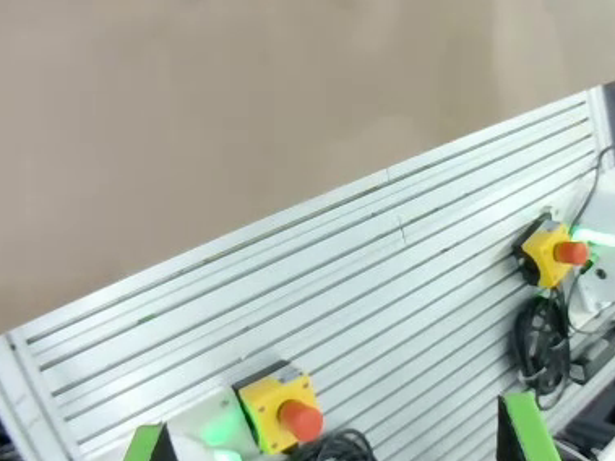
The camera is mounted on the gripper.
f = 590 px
Which one is more in the foreground, pixel <154, 133> or pixel <406, 67>?
pixel <154, 133>
Order pixel <224, 456> and the slatted panel seen at <343, 296> by distance to the camera: which is closest?
pixel <224, 456>
Let me know the depth of pixel <542, 122>. Answer in millimeters. No need to be exact.
897
Does pixel <352, 432> or pixel <438, 52> sit farther from the camera?
pixel <352, 432>
Guess how far pixel <584, 343> is from the lens. Answer in millimeters. No need to be exact.
994
